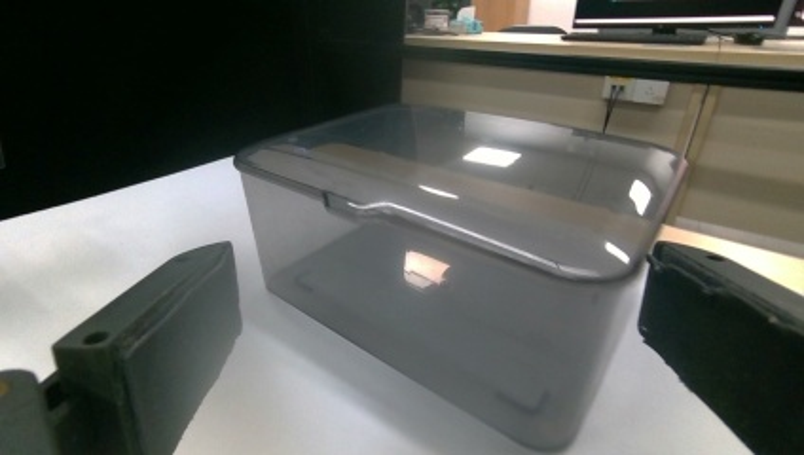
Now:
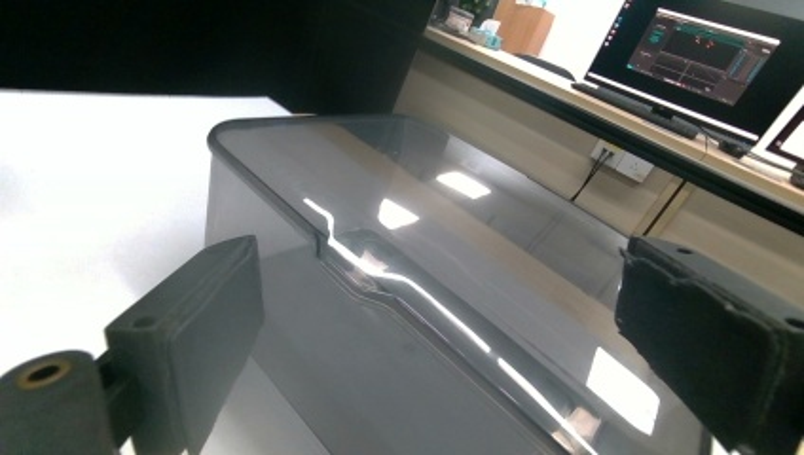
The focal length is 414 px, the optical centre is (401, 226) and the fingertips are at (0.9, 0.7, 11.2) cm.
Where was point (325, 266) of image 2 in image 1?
[333, 212]
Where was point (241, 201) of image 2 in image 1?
[274, 205]
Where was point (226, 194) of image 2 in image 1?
[261, 204]
